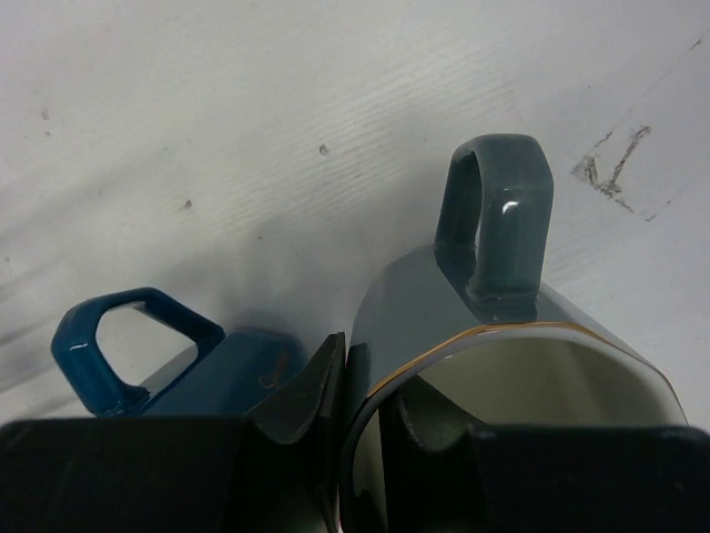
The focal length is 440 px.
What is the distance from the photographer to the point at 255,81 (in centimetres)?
20.1

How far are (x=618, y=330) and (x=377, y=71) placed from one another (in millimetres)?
174

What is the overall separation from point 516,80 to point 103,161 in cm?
20.3

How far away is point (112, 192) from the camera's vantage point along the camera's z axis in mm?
223

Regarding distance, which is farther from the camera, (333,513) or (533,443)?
(333,513)

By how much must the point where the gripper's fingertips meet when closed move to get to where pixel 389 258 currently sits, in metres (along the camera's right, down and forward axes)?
(0.014, -0.026, 0.071)

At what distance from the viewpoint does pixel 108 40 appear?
0.20 metres

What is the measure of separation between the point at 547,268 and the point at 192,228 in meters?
0.18

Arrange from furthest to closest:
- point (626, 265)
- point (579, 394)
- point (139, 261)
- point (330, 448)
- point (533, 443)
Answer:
point (139, 261) > point (626, 265) > point (579, 394) > point (330, 448) > point (533, 443)

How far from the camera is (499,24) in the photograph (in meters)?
0.19

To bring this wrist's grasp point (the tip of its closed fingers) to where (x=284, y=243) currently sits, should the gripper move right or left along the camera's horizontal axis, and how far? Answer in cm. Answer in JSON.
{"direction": "left", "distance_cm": 3.9}

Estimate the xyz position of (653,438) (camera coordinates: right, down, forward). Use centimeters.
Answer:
(2.2, 1.2, 3.2)

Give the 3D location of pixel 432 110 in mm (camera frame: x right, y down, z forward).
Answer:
(31, -74, 198)

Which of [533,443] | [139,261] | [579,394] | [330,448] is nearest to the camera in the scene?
[533,443]

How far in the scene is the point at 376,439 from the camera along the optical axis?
0.11m

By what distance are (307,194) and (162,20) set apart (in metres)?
0.10

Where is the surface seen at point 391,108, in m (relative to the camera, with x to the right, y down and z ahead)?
(0.012, -0.076, 0.200)

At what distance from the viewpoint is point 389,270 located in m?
0.21

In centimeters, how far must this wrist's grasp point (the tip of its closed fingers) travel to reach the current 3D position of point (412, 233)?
8.0

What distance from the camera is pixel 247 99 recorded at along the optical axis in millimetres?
204

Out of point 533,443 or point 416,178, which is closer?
point 533,443

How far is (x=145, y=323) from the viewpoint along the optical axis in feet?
0.80

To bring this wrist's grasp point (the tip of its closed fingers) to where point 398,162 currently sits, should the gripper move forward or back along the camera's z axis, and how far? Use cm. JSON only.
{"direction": "forward", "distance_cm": 5.7}

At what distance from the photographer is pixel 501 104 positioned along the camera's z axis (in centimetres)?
19.5

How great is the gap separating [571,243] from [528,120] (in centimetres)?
6.2

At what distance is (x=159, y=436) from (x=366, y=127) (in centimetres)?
18.9
